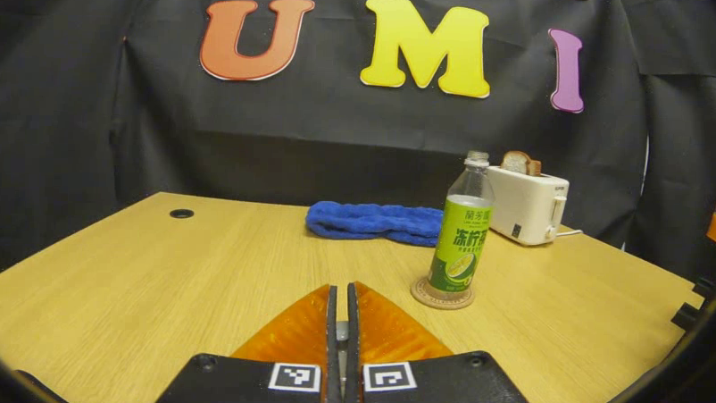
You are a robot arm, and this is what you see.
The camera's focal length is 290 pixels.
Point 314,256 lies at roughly 42.2 centimetres from the camera.
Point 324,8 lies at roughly 57.7 centimetres from the camera.
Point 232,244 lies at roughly 41.9 centimetres from the camera.
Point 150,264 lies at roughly 29.9 centimetres from the camera.
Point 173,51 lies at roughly 54.2 centimetres from the camera.
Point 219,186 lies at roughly 64.3 centimetres from the camera.
